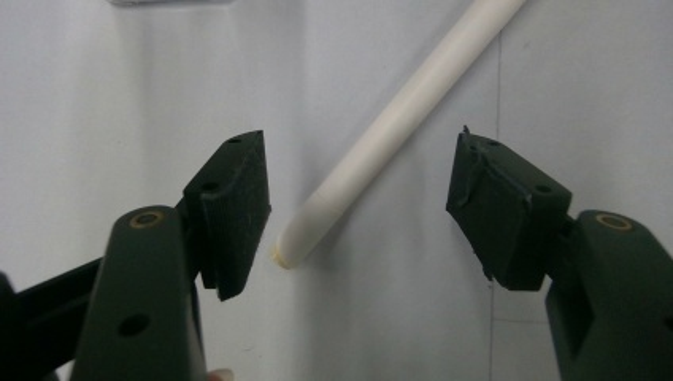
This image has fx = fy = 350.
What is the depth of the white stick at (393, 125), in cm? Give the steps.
Actual size: about 1.1 cm
Edges: (381, 114), (406, 136)
Apparent size = sqrt((406 - 381)^2 + (136 - 114)^2) = 33 px
Depth = focal length * actual size / apparent size = 350 * 1.1 / 33 = 11.7 cm
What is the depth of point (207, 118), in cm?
13.3
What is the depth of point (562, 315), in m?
0.070
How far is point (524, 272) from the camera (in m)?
0.081
